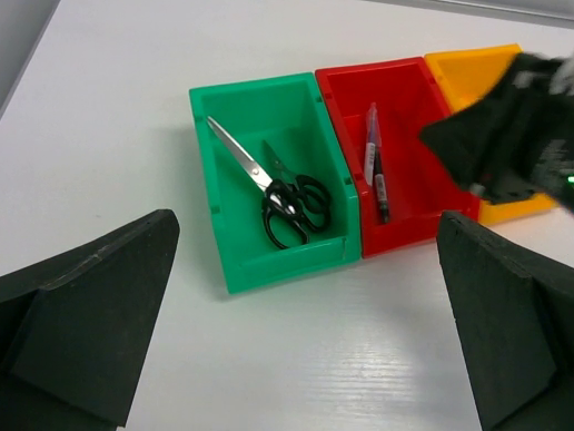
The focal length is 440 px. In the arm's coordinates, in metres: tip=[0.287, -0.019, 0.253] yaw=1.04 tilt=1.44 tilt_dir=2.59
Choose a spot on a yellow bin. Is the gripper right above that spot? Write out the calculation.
Yellow bin: pixel (466, 72)
Where the gripper would land: (278, 345)
Gap right in the image ≈ 0.191 m
Gap up in the image ≈ 0.275 m
Image right, in the arm's axes = (cos(yaw), sin(yaw)) = (cos(1.04), sin(1.04)) = (0.506, 0.862)
Image up, in the arm's axes = (-sin(yaw), cos(yaw)) = (-0.862, 0.506)
Move = gap right × image right + gap up × image up = 0.191 × (0.506, 0.862) + 0.275 × (-0.862, 0.506) = (-0.140, 0.304) m
Target = tip + move = (0.287, -0.019) + (-0.140, 0.304) = (0.147, 0.285) m
Distance to move = √((-0.140)² + 0.304²) = 0.335 m
Lined up (within 0.02 m)? 0.335 ≥ 0.02, so no
